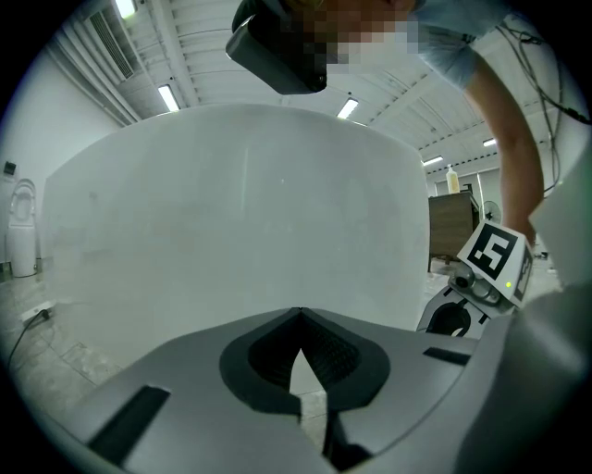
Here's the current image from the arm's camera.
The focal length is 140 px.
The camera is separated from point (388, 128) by 2.33 metres.
